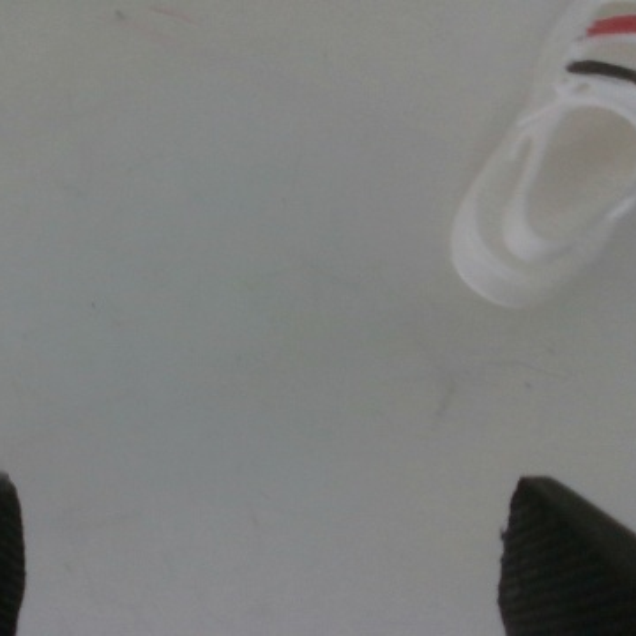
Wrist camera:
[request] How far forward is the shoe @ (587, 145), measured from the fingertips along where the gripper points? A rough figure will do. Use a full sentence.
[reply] The fingertips would draw even with the shoe @ (587, 145) after a forward move of 13 cm.
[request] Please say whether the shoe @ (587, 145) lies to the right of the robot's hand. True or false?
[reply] True
